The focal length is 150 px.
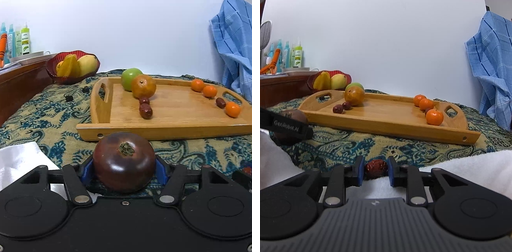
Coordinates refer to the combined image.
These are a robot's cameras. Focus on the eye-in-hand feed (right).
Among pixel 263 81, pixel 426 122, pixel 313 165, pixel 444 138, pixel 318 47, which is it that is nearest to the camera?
pixel 313 165

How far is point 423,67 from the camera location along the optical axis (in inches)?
30.18

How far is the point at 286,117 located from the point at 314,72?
2.384 feet

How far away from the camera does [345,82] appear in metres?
0.62

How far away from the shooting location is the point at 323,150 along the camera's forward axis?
0.20 m

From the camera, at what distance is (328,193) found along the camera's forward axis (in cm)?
6.1

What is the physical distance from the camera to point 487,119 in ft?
1.56

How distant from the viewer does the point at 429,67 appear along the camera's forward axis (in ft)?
2.50

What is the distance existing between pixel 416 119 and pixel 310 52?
91.7cm

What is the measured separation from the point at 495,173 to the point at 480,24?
0.95 metres

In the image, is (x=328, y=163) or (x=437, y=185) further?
(x=328, y=163)

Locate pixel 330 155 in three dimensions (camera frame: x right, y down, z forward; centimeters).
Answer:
(-7.8, 4.2, 19.4)

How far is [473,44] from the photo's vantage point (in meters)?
0.63

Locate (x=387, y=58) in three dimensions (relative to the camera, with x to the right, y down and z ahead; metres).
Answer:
(0.013, -0.389, 0.779)

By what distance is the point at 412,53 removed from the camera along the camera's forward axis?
752 mm

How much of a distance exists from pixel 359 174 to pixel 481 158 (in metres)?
0.17

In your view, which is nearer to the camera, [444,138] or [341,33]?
[444,138]

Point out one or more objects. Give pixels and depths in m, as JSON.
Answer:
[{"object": "red date", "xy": [375, 167], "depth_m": 0.126}]
